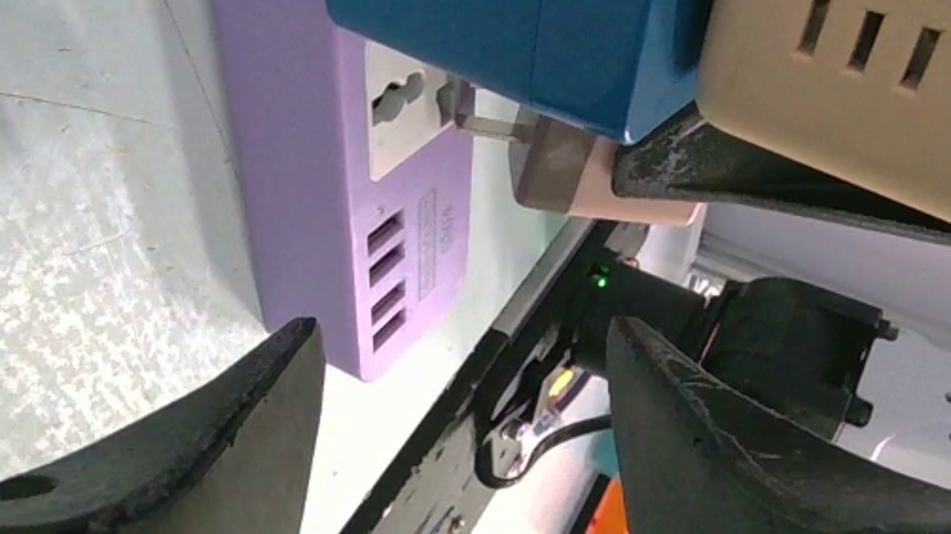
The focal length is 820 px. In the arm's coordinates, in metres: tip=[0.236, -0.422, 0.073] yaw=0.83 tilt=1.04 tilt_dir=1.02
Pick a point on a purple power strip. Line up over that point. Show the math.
Purple power strip: at (357, 239)
Spot straight below the gripper: (201, 216)
Offset right in the image ≈ 0.014 m
Offset up in the image ≈ -0.003 m
Image right, in the arm's axes = (cos(yaw), sin(yaw)) = (cos(0.83), sin(0.83)) = (0.675, 0.738)
Image up, in the arm's axes = (-sin(yaw), cos(yaw)) = (-0.738, 0.675)
Move = offset right · image right + offset up · image up = 0.014 · (0.675, 0.738) + (-0.003) · (-0.738, 0.675) = (0.012, 0.008) m
New position = tip + move = (0.236, -0.422) + (0.012, 0.008) = (0.248, -0.414) m
Length of the move = √(0.012² + 0.008²) = 0.014 m
Already lined up (within 0.02 m)? 0.014 < 0.02, so yes
